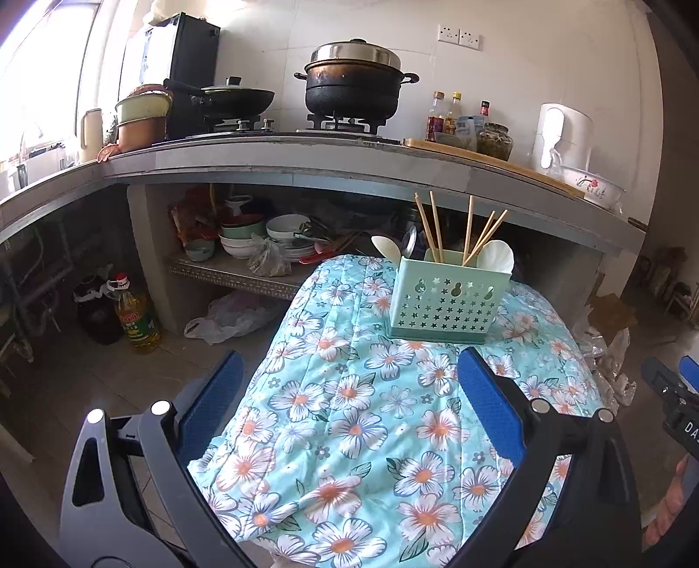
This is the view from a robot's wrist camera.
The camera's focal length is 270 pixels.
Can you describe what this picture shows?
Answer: A gripper with blue pads is in a kitchen, facing a surface draped in flowered fabric with a holder of utensils on it, in front of a curved counter with cookware.
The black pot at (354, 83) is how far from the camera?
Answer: 54.7 cm
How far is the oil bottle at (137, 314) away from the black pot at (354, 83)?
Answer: 107.5 cm
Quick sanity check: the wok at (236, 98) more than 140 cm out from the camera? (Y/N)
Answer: N
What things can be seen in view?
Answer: Floral cloth, utensil holder, chopsticks, pots, bottles, bowls, plastic bags, gripper
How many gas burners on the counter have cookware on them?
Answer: Two
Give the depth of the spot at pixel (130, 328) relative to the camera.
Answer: 77.6 cm
